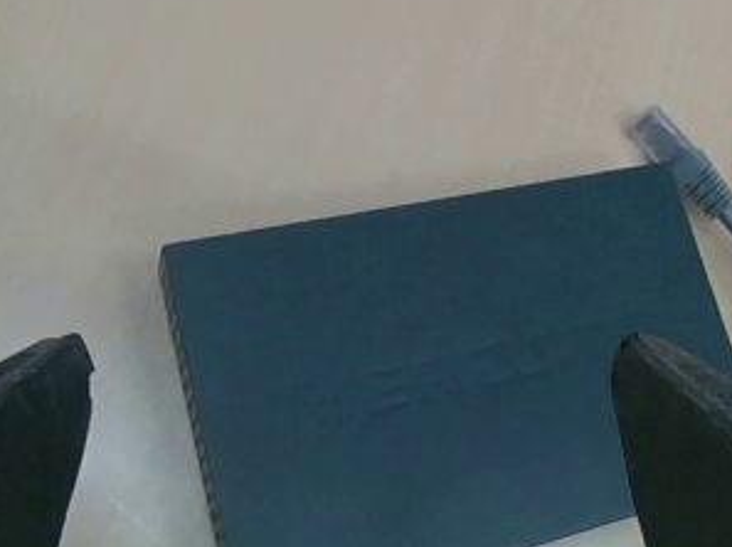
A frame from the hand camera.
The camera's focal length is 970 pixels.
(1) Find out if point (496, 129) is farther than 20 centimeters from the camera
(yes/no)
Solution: Yes.
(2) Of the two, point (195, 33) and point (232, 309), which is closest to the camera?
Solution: point (232, 309)
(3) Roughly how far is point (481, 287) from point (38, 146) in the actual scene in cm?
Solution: 13.3
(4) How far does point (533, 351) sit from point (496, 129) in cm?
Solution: 8.4
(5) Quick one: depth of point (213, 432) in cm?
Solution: 24.3
